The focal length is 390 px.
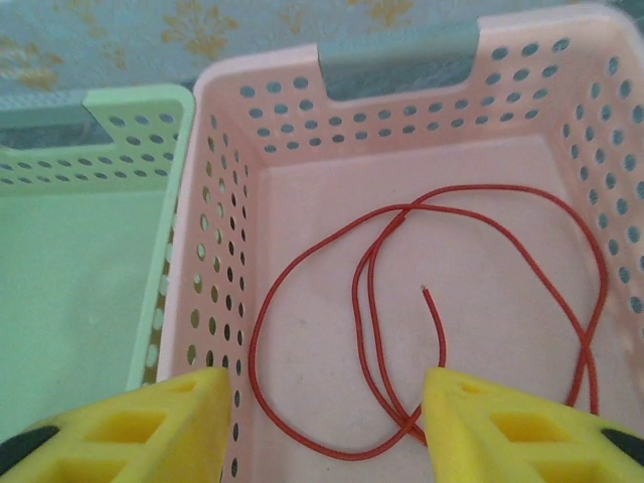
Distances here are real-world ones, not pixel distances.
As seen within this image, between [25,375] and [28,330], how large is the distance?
1.10 inches

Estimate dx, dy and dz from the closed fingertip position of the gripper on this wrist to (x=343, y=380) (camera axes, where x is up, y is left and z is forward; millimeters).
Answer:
(-40, -9, 115)

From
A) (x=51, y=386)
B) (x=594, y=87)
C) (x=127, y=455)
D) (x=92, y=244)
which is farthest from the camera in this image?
(x=92, y=244)

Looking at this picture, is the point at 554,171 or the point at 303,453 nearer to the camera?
the point at 303,453

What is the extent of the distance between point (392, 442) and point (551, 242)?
0.456ft

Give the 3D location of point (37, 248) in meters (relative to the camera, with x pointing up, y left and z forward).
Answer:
(-0.007, 0.200, 0.270)

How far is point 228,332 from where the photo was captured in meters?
0.195

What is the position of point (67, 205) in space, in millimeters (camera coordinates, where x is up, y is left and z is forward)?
(23, 186, 281)

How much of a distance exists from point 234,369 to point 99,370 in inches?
3.70

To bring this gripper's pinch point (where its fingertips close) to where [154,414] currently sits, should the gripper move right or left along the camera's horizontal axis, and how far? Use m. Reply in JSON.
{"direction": "left", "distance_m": 0.031}

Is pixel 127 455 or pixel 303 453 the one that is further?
pixel 303 453

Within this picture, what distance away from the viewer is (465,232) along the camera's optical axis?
231 millimetres

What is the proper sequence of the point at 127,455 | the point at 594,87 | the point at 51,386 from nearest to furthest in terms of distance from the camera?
the point at 127,455 → the point at 594,87 → the point at 51,386

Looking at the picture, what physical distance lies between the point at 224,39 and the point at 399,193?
186 millimetres

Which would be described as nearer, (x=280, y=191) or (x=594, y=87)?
(x=594, y=87)

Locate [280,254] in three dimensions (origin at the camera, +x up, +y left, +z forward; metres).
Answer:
(-0.010, 0.028, 0.243)

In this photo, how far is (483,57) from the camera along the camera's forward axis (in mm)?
200

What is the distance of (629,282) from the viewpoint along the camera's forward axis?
18.8 cm

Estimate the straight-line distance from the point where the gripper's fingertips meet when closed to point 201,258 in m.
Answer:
0.107

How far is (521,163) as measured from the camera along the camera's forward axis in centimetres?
24.4

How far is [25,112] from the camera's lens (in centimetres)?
21.3

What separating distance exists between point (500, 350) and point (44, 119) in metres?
0.277

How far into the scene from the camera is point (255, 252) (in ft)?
0.794

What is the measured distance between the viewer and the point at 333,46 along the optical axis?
0.198m

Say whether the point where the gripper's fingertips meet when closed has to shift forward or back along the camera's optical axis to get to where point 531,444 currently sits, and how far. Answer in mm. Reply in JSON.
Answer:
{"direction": "back", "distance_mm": 34}

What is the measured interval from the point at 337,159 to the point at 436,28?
3.88 inches

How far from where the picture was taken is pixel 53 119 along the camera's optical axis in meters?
0.216
